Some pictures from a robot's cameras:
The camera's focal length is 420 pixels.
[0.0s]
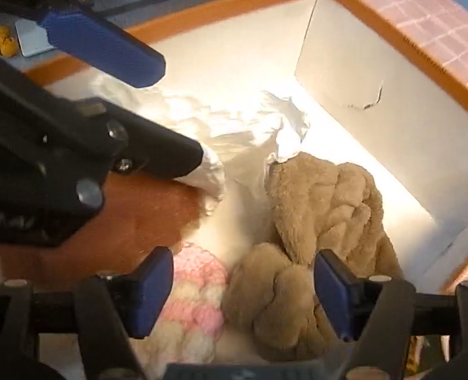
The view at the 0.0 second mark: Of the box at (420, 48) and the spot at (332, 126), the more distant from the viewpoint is the spot at (332, 126).
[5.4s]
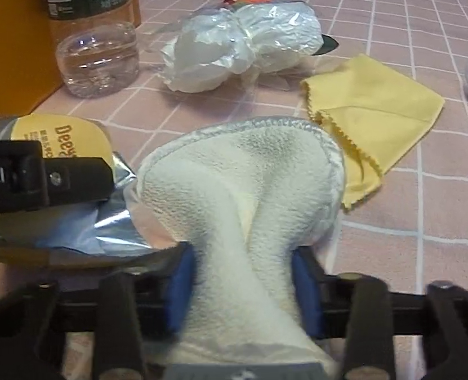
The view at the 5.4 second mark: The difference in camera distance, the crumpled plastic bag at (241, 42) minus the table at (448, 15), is -171 mm.
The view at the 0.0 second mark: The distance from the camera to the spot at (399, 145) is 306 mm.
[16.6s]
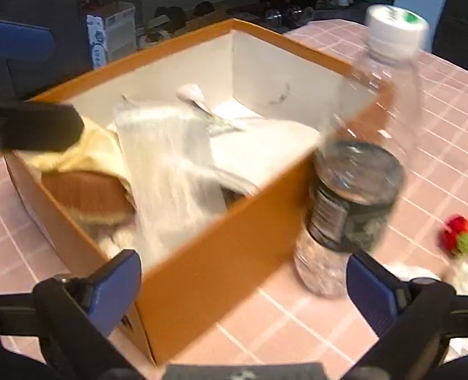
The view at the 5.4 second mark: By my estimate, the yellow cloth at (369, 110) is 246 mm from the camera.
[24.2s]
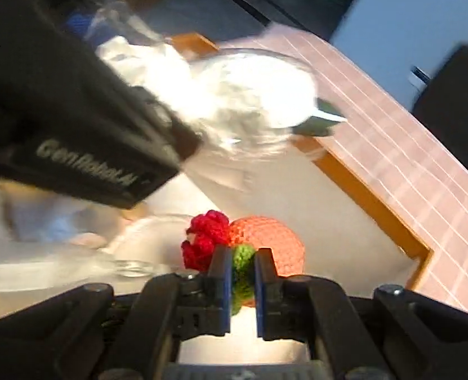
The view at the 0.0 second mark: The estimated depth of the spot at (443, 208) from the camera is 294 mm.
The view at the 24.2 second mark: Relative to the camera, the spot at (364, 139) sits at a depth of 498 mm.
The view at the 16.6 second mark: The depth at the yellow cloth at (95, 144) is 303 mm.
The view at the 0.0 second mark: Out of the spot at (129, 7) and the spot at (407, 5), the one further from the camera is the spot at (129, 7).
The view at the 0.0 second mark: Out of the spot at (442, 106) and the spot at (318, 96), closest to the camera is the spot at (442, 106).
